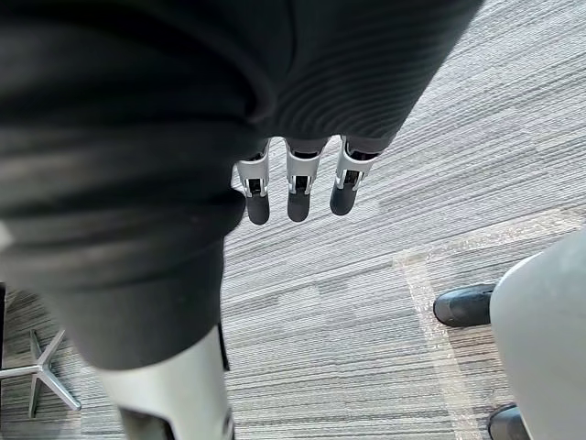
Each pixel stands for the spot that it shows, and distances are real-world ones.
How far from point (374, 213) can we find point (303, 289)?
0.235 metres

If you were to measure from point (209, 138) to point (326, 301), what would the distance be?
0.606 m

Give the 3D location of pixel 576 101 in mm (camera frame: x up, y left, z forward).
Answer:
(225, -506, 467)

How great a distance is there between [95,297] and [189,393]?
0.032 m

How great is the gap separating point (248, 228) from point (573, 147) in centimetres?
66.8

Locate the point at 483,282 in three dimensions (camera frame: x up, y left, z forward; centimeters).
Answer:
(-9.2, -35.5, 49.4)

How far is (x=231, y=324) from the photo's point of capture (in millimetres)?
730

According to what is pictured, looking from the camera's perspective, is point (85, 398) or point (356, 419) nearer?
point (356, 419)

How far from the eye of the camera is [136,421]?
0.064m

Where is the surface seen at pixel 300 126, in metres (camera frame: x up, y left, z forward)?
(0.028, -0.004, 0.074)

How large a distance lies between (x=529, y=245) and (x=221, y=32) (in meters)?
0.609

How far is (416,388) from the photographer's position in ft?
1.696

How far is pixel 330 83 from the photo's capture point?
0.200ft

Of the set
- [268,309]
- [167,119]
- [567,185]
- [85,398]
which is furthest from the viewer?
[85,398]

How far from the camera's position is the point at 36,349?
1.037m

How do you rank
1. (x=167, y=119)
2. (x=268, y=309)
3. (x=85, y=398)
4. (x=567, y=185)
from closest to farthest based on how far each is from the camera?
(x=167, y=119), (x=567, y=185), (x=268, y=309), (x=85, y=398)

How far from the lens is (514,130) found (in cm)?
50.5

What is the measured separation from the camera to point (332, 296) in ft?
2.018

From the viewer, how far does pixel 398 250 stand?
565 mm

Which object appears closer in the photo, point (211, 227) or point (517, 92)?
point (211, 227)

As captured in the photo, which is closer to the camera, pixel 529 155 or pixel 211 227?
pixel 211 227

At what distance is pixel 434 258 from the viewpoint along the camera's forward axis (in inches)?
21.01

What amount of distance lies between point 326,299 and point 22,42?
626mm
